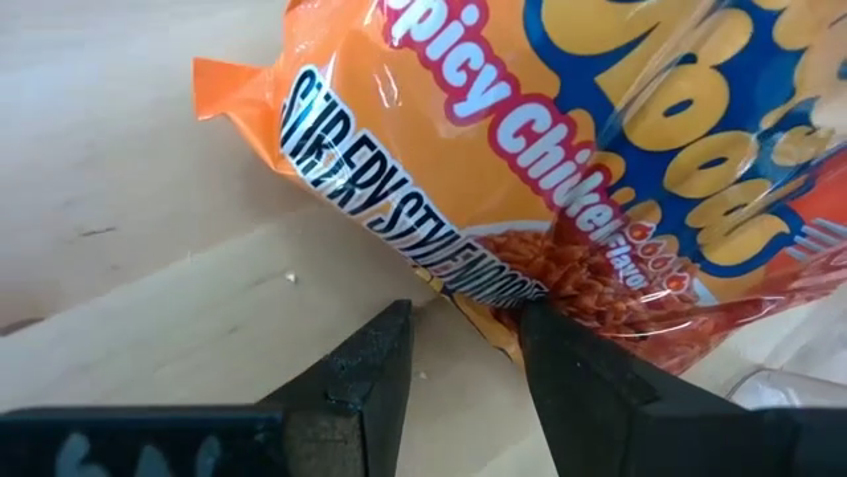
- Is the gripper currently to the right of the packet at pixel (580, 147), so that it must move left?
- No
